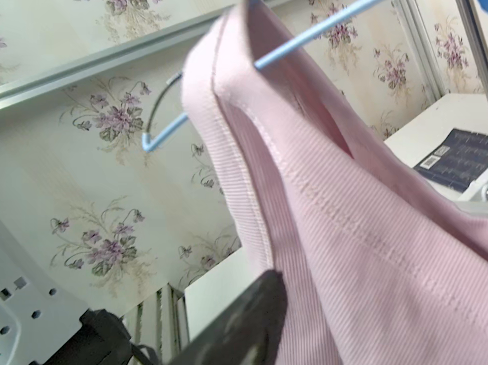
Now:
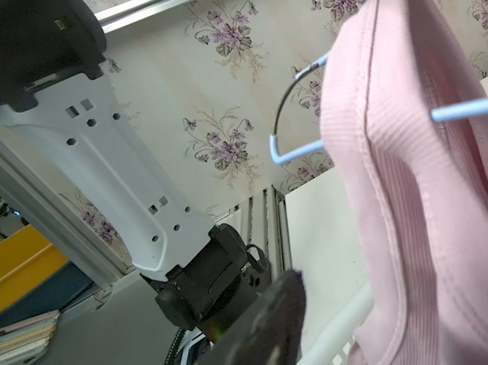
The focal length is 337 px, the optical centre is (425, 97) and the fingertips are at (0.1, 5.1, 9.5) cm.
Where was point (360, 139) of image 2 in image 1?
[210, 96]
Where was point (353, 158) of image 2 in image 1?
[206, 116]
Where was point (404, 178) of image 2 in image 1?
[249, 127]
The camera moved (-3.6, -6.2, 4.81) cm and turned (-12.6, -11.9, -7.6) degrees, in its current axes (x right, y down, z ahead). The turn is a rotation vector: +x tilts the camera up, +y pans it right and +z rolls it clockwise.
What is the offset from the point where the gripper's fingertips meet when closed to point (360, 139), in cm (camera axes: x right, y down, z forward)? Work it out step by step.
Same point in image 1: (210, 96)
Lens distortion: small
With the camera's turn undone = (210, 96) rotated by (12.6, 11.9, 7.6) degrees = (300, 2)
Shift in y = 2 - 139 = -137 px
Pixels from centre = 2 - 97 = -95 px
Depth = (focal length * move down - pixels from centre * move ahead) / shift = (337 * (-6.2) - (-95) * 4.81) / (-137) = (-2089.4 - (-456.95)) / (-137) = -1632.45 / (-137) = 11.9 cm
Right of the camera = (x - centre x) * depth / focal length = (360 - 425) * 11.9 / 337 = -2.3 cm
Down from the camera = (y - centre y) * depth / focal length = (139 - 97) * 11.9 / 337 = 1.5 cm
Offset = (right, down, depth) - fingertips = (-2.3, 1.5, 11.9) - (0.1, 5.1, 9.5) = (-2.4, -3.6, 2.4) cm
If I closed now, would that point be between the fingertips? no
